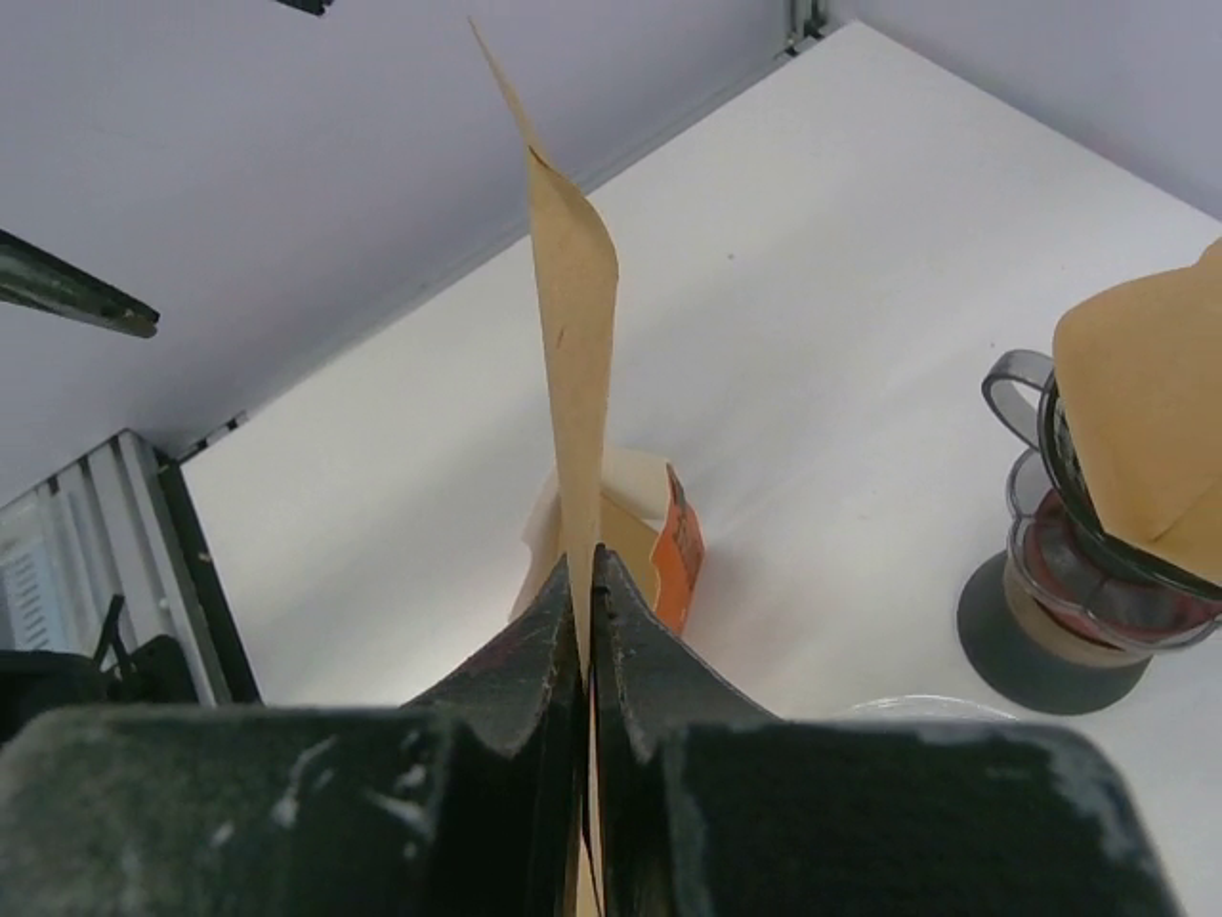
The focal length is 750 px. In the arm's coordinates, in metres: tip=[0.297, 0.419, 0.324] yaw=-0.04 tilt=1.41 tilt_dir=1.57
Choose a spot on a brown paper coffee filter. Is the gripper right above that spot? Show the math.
Brown paper coffee filter: at (1138, 348)
Where the gripper would land: (717, 782)
Gap right in the picture ≈ 0.156 m
Gap up in the picture ≈ 0.090 m
Picture right, in the arm's axes = (cos(yaw), sin(yaw)) = (cos(-0.04), sin(-0.04)) = (0.999, -0.040)
Picture up, in the arm's axes = (-sin(yaw), cos(yaw)) = (0.040, 0.999)
Move = gap right × picture right + gap up × picture up = 0.156 × (0.999, -0.040) + 0.090 × (0.040, 0.999) = (0.159, 0.084) m
New position = tip + move = (0.297, 0.419) + (0.159, 0.084) = (0.456, 0.503) m
Length of the move = √(0.159² + 0.084²) = 0.180 m
Lined up (within 0.02 m)? 0.180 ≥ 0.02, so no
